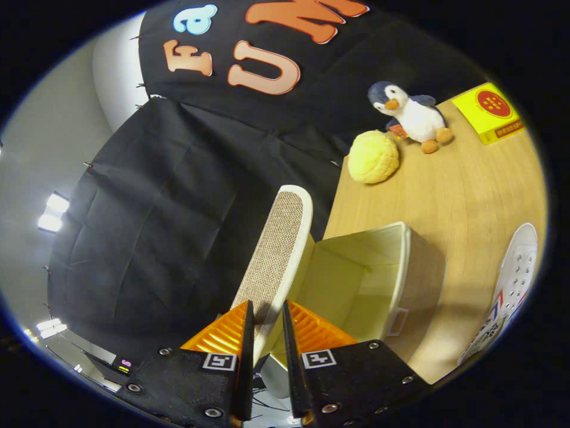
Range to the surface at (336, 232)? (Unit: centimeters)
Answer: approx. 65.3 centimeters
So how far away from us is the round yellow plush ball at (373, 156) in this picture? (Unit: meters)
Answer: approx. 0.462 meters
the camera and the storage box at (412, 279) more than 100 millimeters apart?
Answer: yes
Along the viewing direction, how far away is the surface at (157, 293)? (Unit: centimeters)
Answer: approx. 76.5 centimeters
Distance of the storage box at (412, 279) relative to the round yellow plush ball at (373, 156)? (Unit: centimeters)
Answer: approx. 39.0 centimeters
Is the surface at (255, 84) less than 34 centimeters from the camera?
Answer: no
